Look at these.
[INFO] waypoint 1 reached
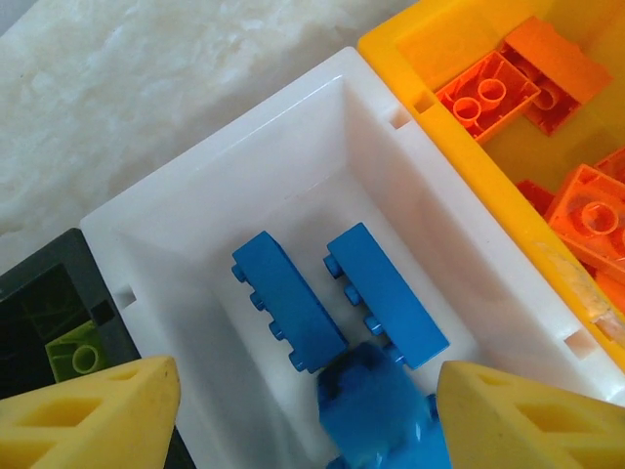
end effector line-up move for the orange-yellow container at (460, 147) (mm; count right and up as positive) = (50, 43)
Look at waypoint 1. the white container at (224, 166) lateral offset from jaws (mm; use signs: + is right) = -32
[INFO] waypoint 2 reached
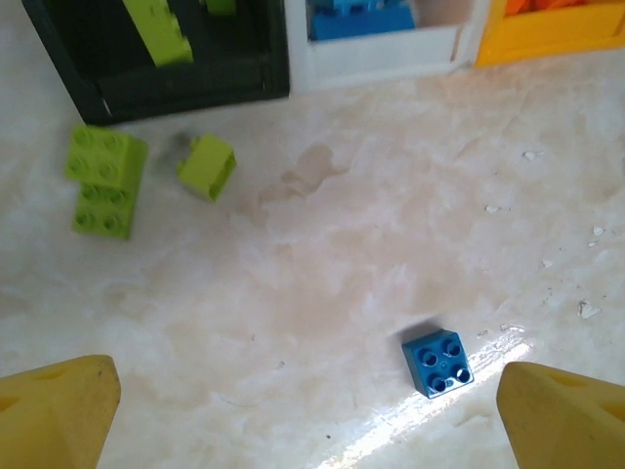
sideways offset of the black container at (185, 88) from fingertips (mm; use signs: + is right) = -71
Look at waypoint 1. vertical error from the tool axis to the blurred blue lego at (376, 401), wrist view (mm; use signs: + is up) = -46
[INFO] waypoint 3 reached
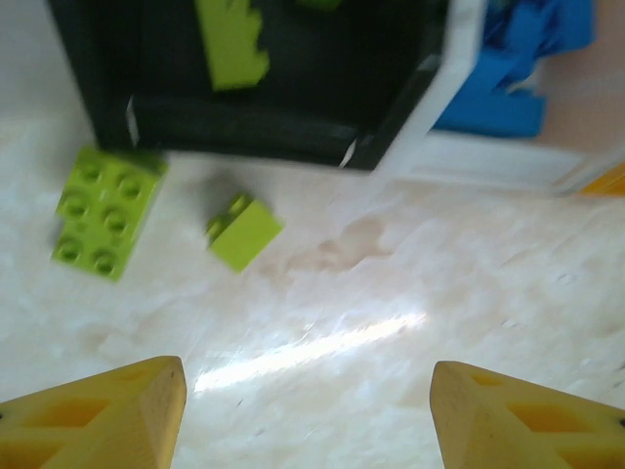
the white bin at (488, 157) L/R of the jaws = right
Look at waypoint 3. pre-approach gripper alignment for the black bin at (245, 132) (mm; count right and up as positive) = (-26, 42)
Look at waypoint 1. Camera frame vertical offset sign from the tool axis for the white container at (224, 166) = up
